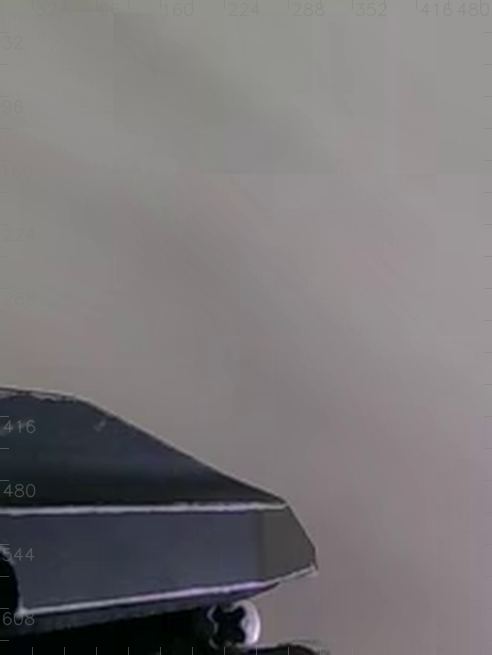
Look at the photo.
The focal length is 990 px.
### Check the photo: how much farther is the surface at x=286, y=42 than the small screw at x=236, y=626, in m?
0.064

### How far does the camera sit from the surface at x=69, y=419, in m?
0.067

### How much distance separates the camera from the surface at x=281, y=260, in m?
0.136

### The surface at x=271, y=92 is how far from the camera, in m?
0.143

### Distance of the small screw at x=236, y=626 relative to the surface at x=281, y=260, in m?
0.065

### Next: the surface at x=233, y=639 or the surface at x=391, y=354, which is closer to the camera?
surface at x=233, y=639

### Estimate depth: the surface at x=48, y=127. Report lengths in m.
0.125

